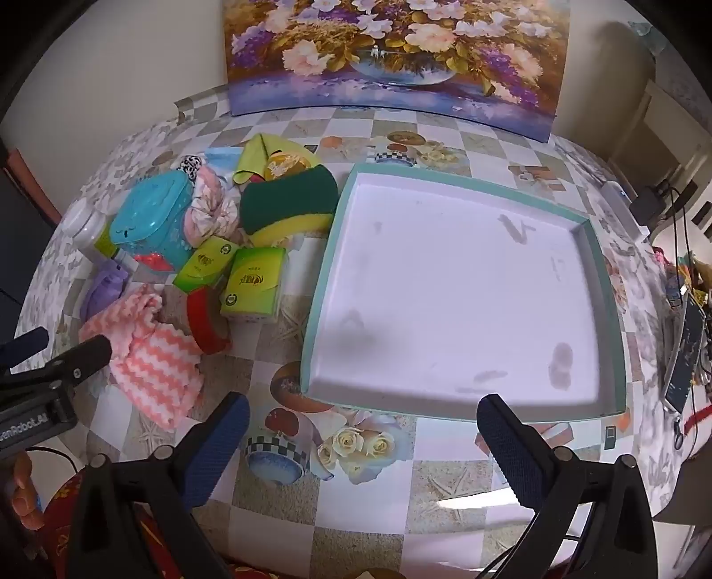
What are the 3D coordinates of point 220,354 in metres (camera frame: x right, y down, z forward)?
(-0.121, 0.035, 0.213)

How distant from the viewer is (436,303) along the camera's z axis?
0.742 ft

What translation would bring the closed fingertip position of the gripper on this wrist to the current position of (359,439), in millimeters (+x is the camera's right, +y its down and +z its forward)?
(-2, 57, 59)

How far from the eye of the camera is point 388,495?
170 mm

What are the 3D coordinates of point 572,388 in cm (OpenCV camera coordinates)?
(19.9, 7.0, 19.3)

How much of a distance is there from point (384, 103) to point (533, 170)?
0.264 metres

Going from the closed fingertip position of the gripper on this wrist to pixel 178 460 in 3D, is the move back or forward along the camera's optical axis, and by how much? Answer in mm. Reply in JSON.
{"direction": "back", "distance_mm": 71}

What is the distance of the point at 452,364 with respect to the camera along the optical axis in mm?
206

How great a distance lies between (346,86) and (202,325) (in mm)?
432

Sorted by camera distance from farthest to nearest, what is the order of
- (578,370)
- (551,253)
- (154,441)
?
(551,253), (578,370), (154,441)

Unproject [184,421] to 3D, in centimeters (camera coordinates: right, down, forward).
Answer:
(-15.4, 9.3, 18.9)

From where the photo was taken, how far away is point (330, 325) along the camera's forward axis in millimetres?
220

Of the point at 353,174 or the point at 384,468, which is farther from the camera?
the point at 353,174

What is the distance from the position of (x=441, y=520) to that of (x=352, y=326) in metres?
0.174

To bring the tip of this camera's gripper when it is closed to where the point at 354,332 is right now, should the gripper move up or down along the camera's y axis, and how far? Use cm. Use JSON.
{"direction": "up", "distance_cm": 2.2}

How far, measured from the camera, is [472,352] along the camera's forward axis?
209mm

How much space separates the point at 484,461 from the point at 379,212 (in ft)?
0.814

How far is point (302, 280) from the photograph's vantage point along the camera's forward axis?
23.9 centimetres

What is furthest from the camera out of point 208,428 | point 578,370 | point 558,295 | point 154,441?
point 558,295

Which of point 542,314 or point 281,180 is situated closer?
point 542,314

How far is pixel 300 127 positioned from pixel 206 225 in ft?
0.812

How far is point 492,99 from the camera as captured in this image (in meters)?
0.316

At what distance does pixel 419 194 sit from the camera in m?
0.275

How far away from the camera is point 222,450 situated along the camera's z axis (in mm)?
77

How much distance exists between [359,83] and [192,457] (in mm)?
506

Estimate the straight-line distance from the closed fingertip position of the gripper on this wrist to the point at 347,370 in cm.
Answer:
7.8

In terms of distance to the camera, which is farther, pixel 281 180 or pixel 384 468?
pixel 281 180
